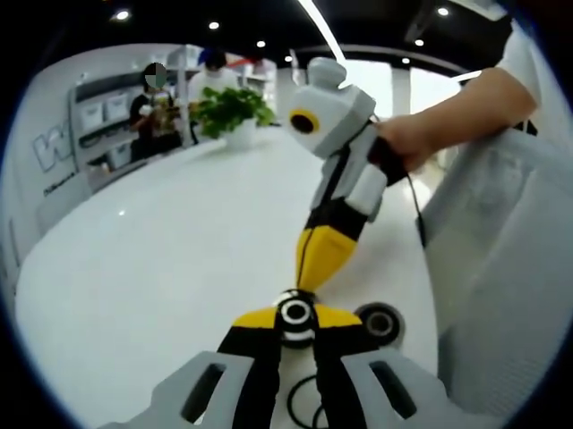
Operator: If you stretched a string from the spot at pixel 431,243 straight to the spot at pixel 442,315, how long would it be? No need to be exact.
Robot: Best guess: 11 cm.
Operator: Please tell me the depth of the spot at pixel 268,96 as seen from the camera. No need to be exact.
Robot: 353 cm, roughly.
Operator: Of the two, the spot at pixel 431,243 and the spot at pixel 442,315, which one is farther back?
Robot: the spot at pixel 431,243
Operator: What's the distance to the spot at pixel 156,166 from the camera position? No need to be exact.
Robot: Roughly 73 cm from the viewpoint.
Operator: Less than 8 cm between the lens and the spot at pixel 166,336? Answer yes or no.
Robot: no
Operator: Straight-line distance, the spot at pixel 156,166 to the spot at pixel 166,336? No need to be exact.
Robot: It's about 91 cm.
